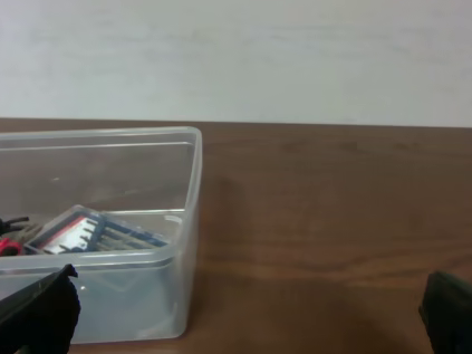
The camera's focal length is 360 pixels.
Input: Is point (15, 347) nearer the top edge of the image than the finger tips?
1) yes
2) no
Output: 2)
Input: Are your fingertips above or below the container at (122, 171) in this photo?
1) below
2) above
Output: 1)
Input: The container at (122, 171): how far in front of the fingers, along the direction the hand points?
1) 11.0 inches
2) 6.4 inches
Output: 1)
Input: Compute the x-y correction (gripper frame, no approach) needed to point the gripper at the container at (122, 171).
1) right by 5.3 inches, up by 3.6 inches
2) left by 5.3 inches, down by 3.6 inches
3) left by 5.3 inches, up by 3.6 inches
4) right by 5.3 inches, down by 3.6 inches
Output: 2)
